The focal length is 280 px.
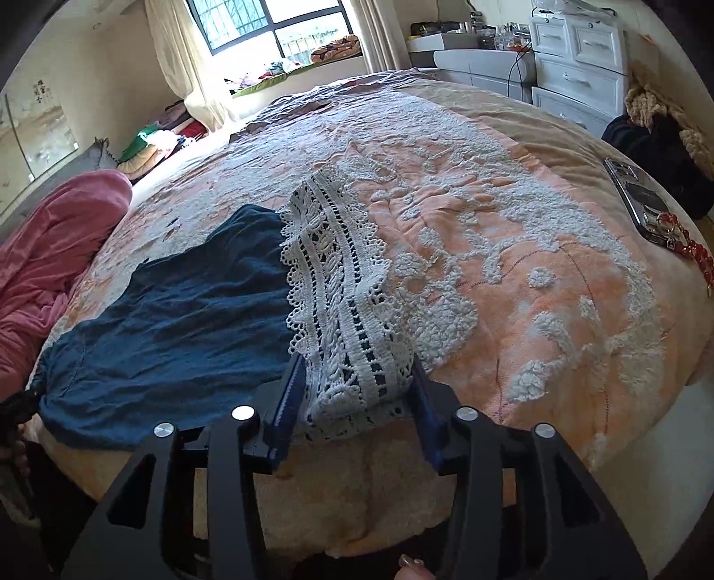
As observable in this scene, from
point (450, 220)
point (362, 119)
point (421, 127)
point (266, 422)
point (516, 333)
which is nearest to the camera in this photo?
point (266, 422)

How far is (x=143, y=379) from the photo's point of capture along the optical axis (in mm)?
158

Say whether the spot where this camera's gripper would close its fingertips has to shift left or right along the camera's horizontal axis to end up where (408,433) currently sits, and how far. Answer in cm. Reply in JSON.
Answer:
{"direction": "right", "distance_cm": 2.3}

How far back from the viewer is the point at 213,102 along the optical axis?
74.53 inches

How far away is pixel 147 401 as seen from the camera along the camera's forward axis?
140mm

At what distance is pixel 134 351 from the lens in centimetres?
18.5

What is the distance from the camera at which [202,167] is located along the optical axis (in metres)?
0.675

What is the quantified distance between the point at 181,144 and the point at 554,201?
2476 millimetres

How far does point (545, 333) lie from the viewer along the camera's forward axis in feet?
0.339

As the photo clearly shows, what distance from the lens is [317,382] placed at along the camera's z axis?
11.3 cm

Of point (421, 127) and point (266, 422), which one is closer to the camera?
point (266, 422)

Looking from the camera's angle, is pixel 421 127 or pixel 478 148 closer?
pixel 478 148

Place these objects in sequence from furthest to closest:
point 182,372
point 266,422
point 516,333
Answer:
1. point 182,372
2. point 516,333
3. point 266,422

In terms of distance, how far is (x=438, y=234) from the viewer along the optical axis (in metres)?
0.175

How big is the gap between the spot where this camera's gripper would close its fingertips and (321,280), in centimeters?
5.8

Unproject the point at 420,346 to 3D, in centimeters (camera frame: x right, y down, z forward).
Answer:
(3.1, 2.5, 12.6)

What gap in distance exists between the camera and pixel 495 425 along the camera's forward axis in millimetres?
66

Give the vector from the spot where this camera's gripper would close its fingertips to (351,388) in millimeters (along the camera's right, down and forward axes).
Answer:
(-2, -2, -33)

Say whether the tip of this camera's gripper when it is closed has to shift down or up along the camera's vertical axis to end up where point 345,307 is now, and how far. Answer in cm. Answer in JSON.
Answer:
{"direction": "up", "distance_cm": 3.0}

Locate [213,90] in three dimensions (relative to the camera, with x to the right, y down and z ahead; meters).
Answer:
(-1.357, -1.953, 1.833)

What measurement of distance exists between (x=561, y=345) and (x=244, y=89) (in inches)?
125.06

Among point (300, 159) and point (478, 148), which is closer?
point (478, 148)

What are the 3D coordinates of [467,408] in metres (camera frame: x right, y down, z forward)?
(0.035, 0.036, 0.074)

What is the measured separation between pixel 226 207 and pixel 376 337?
1.111ft

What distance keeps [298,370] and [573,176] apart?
299mm

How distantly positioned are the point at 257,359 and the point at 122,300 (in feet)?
0.827

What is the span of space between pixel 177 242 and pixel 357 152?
0.280 metres
